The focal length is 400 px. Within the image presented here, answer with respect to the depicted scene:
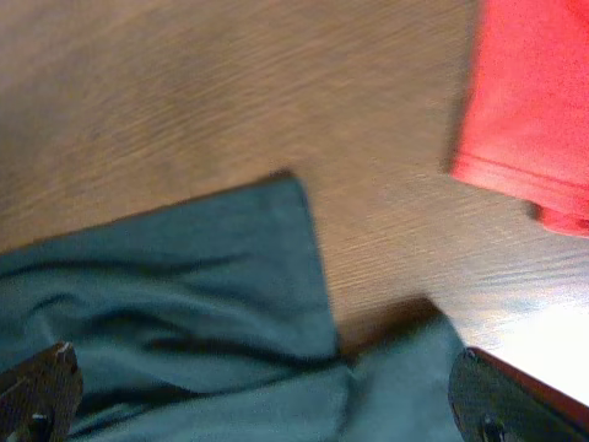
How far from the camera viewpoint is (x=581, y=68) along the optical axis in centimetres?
23.2

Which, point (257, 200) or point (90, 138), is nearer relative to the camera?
point (257, 200)

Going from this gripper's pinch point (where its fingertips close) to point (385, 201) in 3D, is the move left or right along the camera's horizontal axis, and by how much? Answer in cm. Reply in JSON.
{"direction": "right", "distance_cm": 6.5}

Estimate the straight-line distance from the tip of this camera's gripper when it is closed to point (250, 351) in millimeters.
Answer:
193

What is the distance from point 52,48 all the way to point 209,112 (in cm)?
14.4

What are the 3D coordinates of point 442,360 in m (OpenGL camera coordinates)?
(0.093, -0.088, -0.257)

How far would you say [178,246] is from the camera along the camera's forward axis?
0.932ft

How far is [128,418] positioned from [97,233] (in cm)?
14.3

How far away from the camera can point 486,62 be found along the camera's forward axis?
24.4 centimetres

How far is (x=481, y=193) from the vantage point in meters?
0.250

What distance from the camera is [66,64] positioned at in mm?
295

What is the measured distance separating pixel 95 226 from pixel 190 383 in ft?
0.455

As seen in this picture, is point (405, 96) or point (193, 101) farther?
point (193, 101)

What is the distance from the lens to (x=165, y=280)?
287 mm

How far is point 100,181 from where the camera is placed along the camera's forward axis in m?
0.294

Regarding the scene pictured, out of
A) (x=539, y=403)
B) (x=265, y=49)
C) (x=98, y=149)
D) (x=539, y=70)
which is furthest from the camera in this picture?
(x=98, y=149)

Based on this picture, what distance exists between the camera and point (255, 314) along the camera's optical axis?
27.6 centimetres

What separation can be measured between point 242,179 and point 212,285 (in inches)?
3.06

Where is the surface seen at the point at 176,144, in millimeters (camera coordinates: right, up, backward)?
(-86, 55, -282)

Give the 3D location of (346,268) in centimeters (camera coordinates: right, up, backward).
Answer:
(3.4, -3.1, -26.5)

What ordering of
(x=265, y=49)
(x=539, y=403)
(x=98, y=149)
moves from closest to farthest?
(x=539, y=403), (x=265, y=49), (x=98, y=149)

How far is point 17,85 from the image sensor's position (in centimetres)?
30.3

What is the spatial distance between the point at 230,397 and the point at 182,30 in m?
0.265

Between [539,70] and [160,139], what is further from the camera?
[160,139]

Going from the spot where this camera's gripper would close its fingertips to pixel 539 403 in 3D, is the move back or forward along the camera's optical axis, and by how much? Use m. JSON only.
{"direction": "back", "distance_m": 0.025}

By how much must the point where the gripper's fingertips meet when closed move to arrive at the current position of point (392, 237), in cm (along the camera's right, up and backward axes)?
(6.9, 2.4, -16.5)

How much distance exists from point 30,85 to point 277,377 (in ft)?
0.972
